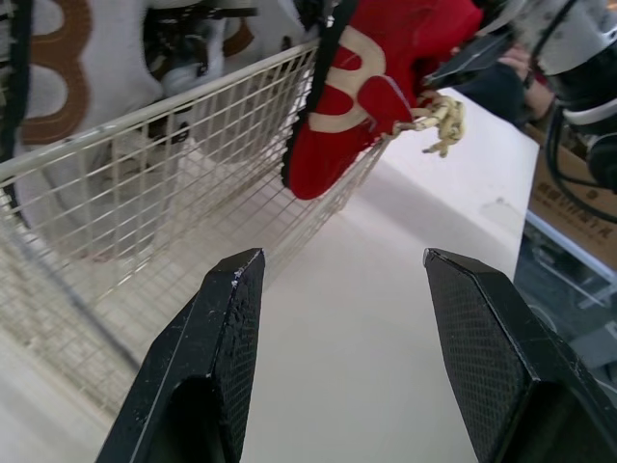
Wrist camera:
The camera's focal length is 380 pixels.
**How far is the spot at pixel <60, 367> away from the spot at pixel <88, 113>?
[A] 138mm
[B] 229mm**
[A]

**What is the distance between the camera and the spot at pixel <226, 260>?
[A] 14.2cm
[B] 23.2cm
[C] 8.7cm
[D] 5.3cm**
[C]

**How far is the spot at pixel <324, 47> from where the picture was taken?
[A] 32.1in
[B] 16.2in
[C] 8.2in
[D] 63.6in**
[C]

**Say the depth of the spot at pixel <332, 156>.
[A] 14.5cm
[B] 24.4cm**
[B]

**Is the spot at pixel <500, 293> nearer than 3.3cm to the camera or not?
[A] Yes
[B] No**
[B]

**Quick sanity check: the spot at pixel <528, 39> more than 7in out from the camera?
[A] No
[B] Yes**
[B]

